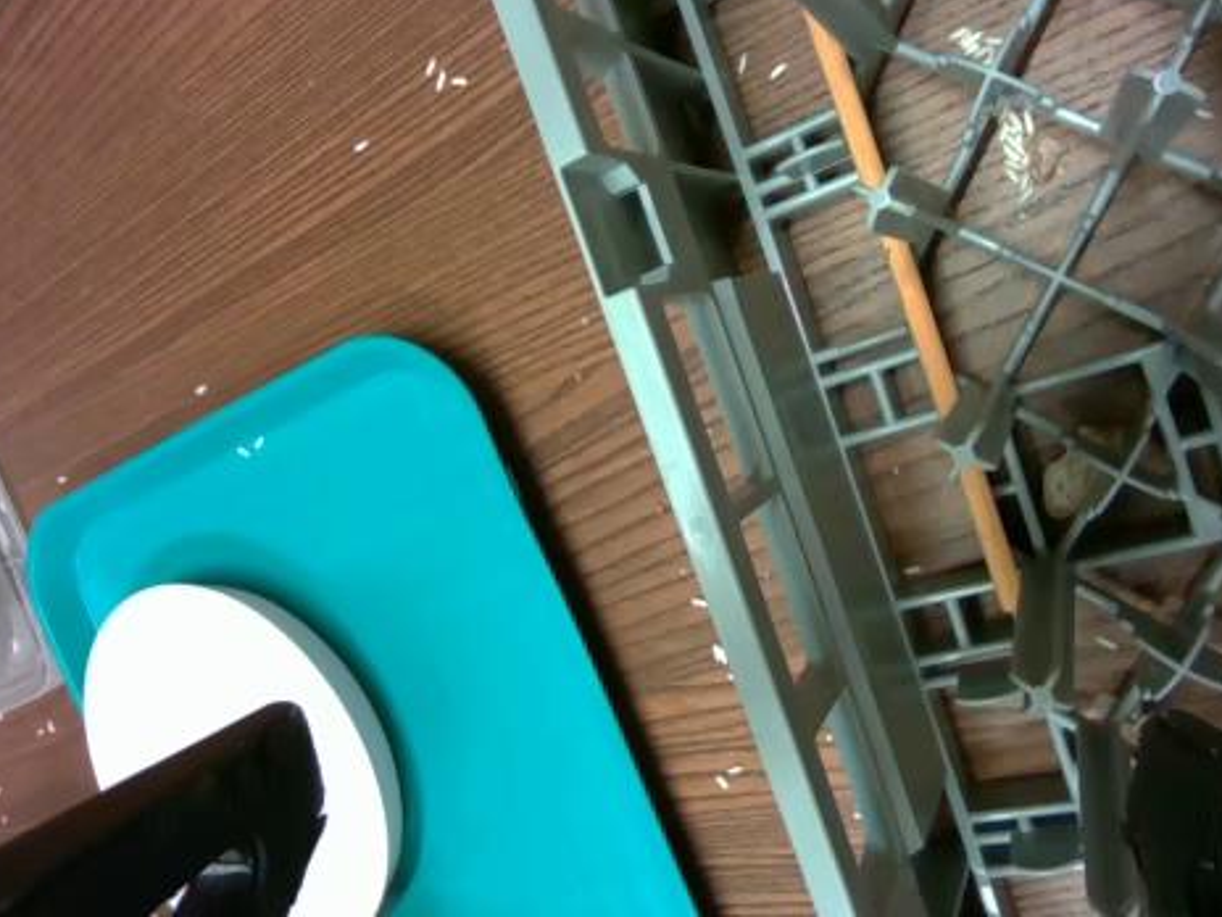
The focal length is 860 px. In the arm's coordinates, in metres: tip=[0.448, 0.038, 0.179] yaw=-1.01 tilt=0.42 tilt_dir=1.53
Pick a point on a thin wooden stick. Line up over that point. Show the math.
Thin wooden stick: pixel (838, 72)
Going straight down, the gripper lands at: (930, 443)
Error right in the picture ≈ -0.026 m
Error up in the picture ≈ 0.105 m
Picture right, in the arm's axes = (cos(yaw), sin(yaw)) = (cos(-1.01), sin(-1.01)) = (0.532, -0.847)
Picture up, in the arm's axes = (-sin(yaw), cos(yaw)) = (0.847, 0.532)
Move = error right × picture right + error up × picture up = -0.026 × (0.532, -0.847) + 0.105 × (0.847, 0.532) = (0.075, 0.078) m
Goal = tip + move = (0.448, 0.038) + (0.075, 0.078) = (0.523, 0.116) m
Distance to move = √(0.075² + 0.078²) = 0.108 m
Lined up already (within 0.02 m)? 0.108 ≥ 0.02, so no
